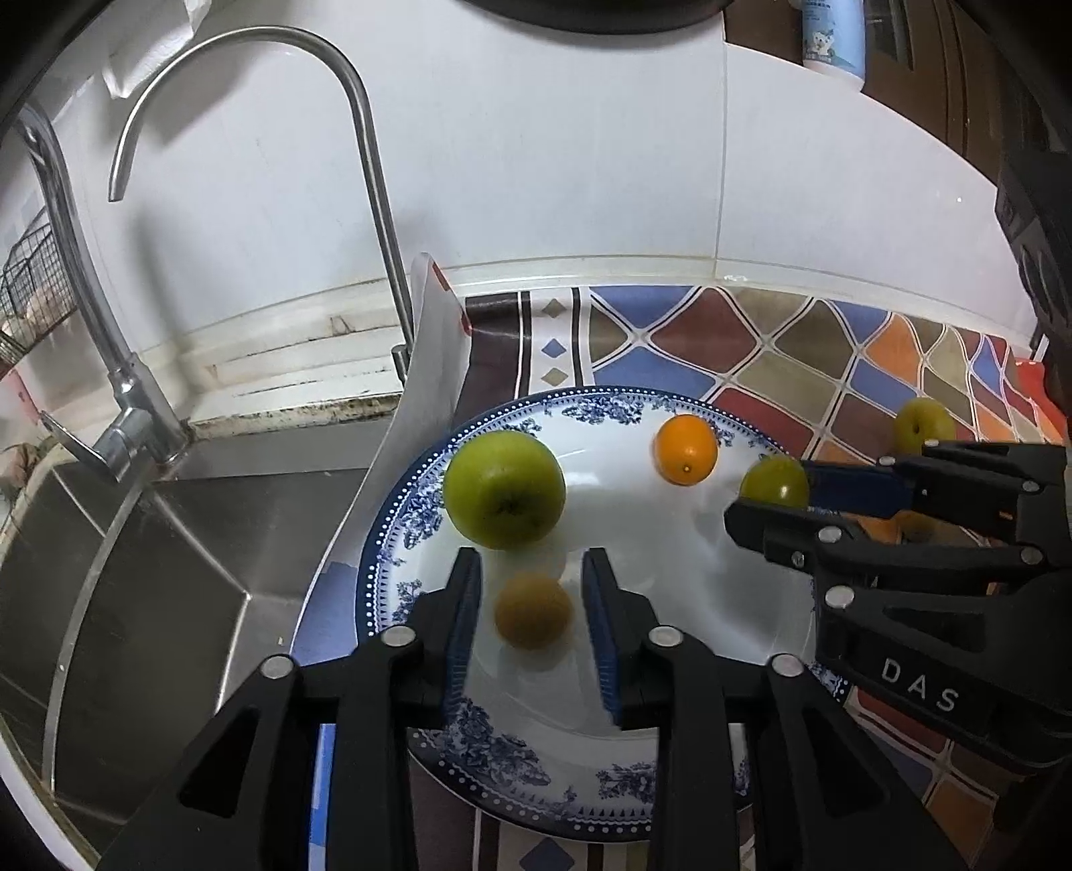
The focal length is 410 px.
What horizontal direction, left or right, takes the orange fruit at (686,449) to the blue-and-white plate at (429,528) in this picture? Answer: left
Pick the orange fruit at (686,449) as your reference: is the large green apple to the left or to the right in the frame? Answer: left
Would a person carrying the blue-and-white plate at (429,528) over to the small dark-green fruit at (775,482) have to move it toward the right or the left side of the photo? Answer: right
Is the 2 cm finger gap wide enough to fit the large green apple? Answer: no
